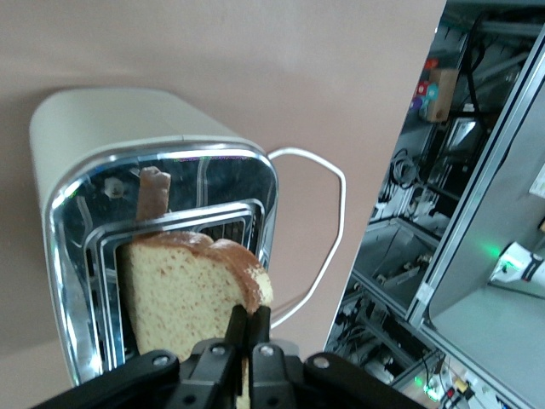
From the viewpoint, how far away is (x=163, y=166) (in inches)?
7.25

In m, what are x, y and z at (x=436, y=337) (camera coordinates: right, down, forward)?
(0.683, 0.557, 1.381)

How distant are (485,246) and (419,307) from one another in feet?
1.26

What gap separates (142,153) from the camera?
0.582 feet

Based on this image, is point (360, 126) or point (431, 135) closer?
point (360, 126)

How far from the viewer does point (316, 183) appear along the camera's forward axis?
0.55m

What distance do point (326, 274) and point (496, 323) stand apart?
121.6 cm

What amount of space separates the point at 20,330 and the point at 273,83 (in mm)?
412

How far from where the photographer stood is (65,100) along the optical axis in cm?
25.7

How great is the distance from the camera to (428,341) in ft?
4.67

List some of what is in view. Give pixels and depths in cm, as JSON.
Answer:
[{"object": "bread", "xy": [183, 294], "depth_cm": 17.0}]

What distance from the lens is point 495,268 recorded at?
5.377 ft

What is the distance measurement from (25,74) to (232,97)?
0.646ft

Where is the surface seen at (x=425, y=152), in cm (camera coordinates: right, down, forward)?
(92.0, -32.9, 200.3)

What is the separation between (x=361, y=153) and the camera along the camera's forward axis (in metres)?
0.58

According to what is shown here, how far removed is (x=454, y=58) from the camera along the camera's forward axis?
5.614ft

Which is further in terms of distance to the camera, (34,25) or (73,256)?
(34,25)

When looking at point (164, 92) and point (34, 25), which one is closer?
point (34, 25)
